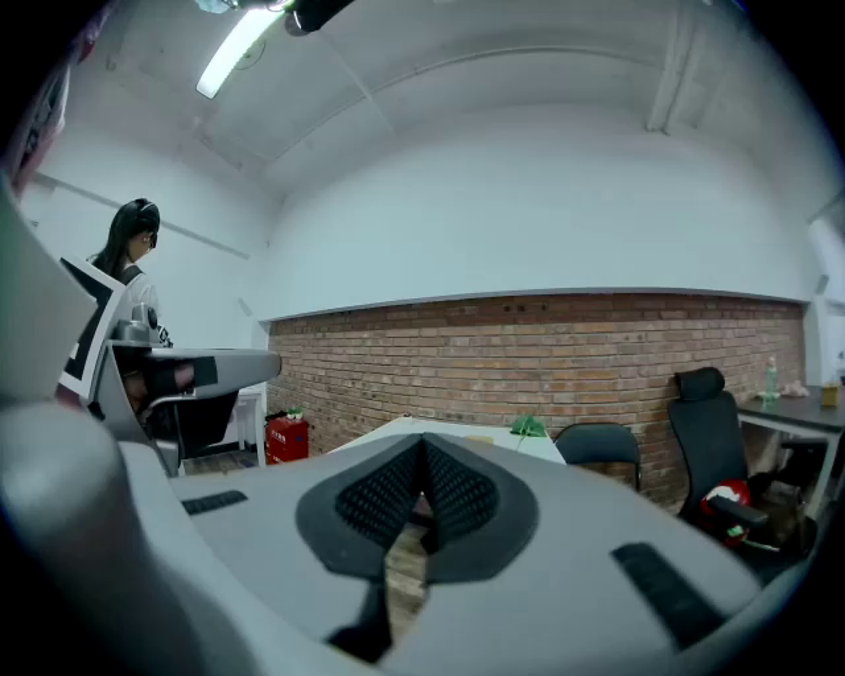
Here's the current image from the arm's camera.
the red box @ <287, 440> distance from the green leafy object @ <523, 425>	163.4 centimeters.
